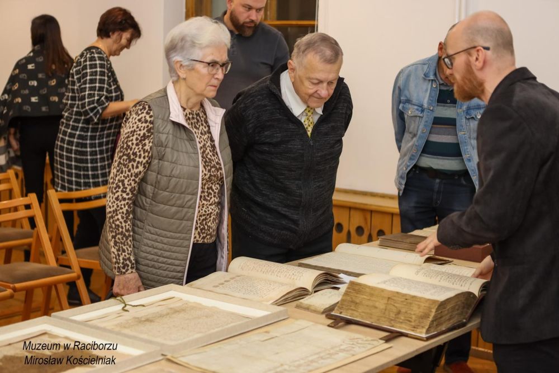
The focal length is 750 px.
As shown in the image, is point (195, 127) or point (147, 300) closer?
point (147, 300)

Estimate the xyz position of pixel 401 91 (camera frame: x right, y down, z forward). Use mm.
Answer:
(642, -499, 3971)

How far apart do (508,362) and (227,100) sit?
261 centimetres

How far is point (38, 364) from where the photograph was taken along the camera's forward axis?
1.74 metres

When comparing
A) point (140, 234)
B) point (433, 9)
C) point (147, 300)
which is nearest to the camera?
point (147, 300)

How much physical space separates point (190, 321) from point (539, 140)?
3.40ft

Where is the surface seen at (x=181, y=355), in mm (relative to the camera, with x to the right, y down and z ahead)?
(-236, 407, 1812)

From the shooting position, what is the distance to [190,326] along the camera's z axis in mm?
1989

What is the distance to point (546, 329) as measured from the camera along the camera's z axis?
6.60 ft

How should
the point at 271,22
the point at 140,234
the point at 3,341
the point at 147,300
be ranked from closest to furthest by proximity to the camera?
the point at 3,341 → the point at 147,300 → the point at 140,234 → the point at 271,22

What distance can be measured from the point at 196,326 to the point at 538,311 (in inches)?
36.1

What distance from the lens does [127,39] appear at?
4.80 meters

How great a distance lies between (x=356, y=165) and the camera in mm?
5043

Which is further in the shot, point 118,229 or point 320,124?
point 320,124

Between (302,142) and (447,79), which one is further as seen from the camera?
(447,79)

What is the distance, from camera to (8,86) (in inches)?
225

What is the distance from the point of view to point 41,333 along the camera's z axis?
1951 mm

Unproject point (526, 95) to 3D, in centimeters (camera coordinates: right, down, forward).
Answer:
(65, -24, 198)

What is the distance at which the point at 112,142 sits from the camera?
5.02m

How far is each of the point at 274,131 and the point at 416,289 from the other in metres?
1.06

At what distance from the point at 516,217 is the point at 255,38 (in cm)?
266

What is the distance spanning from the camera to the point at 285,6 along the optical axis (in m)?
5.36

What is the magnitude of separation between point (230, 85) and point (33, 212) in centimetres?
130
